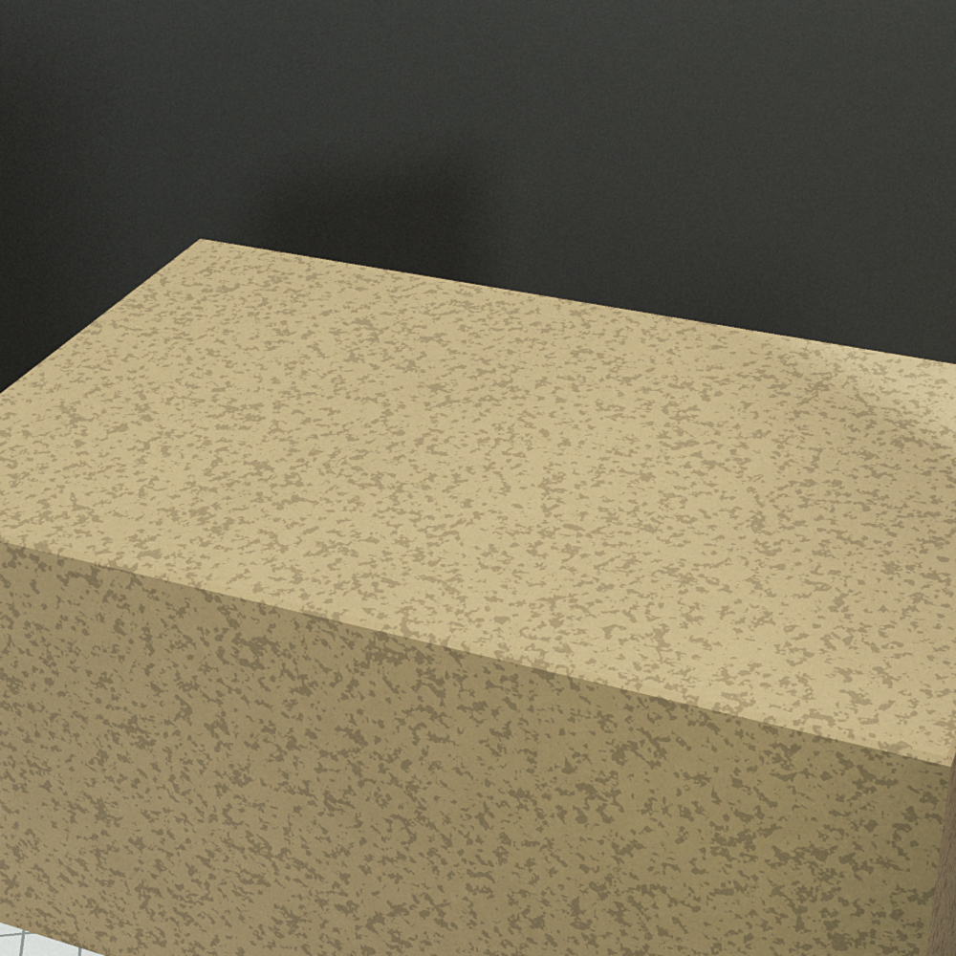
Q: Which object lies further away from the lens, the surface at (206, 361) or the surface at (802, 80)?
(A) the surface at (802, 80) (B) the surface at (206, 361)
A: (A)
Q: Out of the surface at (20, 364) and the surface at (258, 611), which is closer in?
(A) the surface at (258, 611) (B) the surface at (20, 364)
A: (A)
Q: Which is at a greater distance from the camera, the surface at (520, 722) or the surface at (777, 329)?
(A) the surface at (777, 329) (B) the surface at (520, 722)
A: (A)
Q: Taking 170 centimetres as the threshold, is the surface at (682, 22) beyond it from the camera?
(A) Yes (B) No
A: (B)
